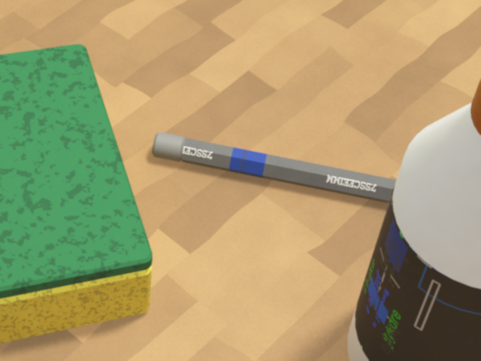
The pencil at pixel 272,167 — depth?
Answer:
Approx. 41 cm
The spot at pixel 466,205 — depth?
Answer:
Approx. 29 cm
The spot at pixel 86,201 — depth?
Answer:
Approx. 36 cm
